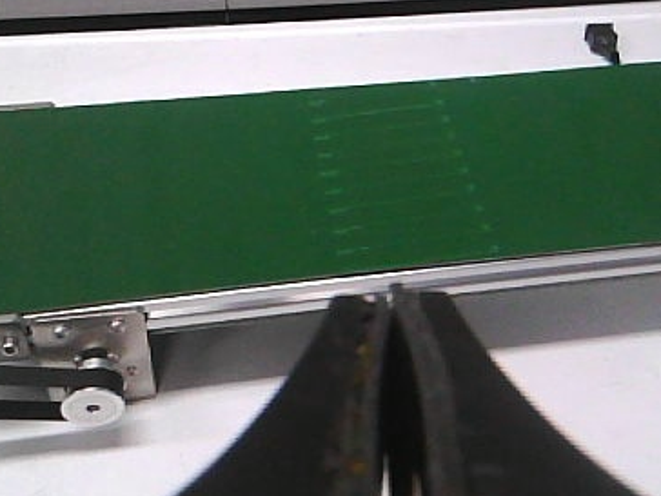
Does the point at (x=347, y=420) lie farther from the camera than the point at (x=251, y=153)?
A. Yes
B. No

B

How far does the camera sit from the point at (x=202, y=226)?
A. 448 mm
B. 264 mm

A

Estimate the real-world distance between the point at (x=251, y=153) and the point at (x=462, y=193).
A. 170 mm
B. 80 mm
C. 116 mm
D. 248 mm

C

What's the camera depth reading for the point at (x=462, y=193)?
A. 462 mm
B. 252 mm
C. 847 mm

A

